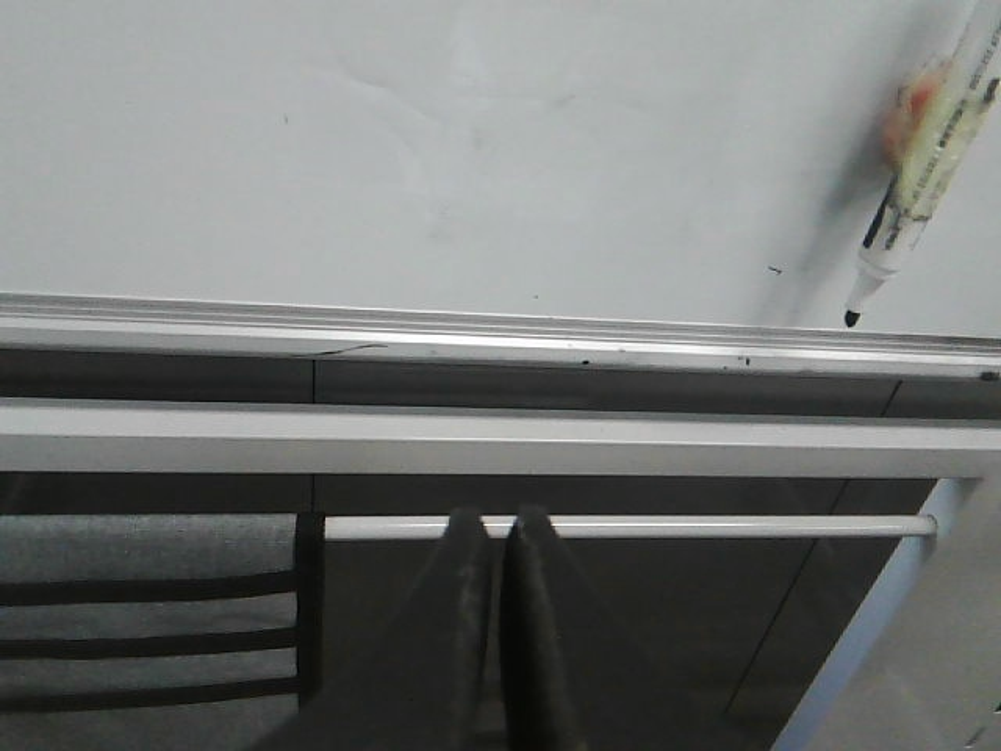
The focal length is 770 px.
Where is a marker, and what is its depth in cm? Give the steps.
Location: (936, 118)
Opposite edges: (883, 140), (950, 178)
Span in the image = √((950 − 883)² + (178 − 140)²) = 77 px
Actual span ≈ 2.4 cm
Distance = focal length × actual span / span in the image = 770 × 2.4 / 77 = 24.0 cm
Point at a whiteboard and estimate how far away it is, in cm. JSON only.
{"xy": [642, 160], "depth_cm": 24.7}
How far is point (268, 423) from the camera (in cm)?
28.8
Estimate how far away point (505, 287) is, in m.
0.27
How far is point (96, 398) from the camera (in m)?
0.28
